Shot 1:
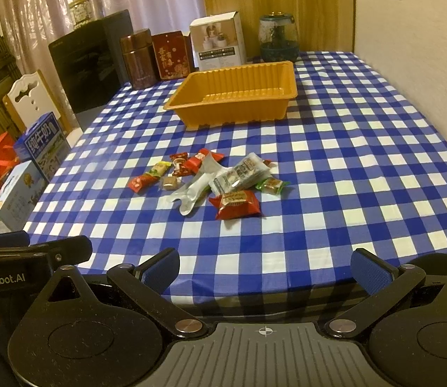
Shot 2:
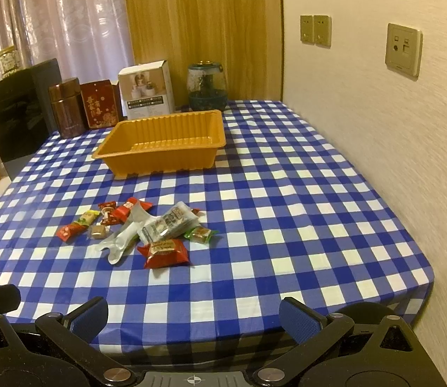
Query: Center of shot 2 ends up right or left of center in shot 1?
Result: right
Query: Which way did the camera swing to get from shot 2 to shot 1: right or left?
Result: left
